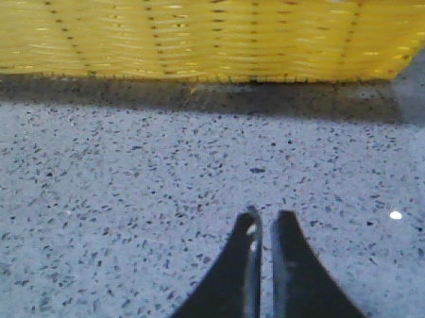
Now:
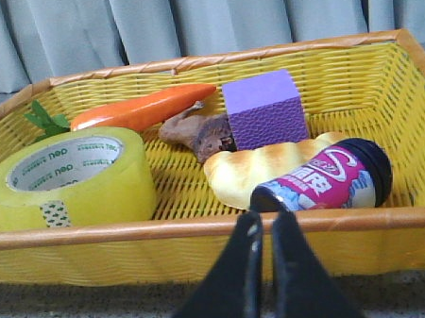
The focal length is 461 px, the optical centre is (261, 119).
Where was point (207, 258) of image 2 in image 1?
[135, 33]
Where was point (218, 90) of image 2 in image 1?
out of view
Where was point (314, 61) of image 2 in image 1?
out of view
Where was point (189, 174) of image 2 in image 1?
out of view
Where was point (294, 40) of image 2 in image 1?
out of view
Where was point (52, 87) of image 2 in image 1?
out of view
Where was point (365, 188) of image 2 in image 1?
out of view
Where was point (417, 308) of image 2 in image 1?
[373, 120]
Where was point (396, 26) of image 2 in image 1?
out of view
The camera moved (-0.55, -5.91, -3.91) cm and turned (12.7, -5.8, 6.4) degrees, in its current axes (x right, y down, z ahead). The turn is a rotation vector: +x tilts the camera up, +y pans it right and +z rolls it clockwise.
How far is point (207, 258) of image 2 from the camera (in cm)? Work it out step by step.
Match in image 1: (135, 33)
Lens distortion: small
Corrected for the turn = (135, 33) rotated by (-12.7, 5.8, -6.4) degrees = (183, 148)
Disparity in y = 148 - 258 = -110 px
Pixels from centre = 148 - 119 = 29 px
Depth = (focal length * move down - pixels from centre * move ahead) / disparity = (461 * (-5.91) - 29 * (-3.91)) / (-110) = (-2724.51 - (-113.39)) / (-110) = -2611.12 / (-110) = 23.7 cm
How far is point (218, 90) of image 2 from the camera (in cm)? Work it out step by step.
Match in image 1: out of view, so can't triangulate
Estimated depth: about 47.4 cm
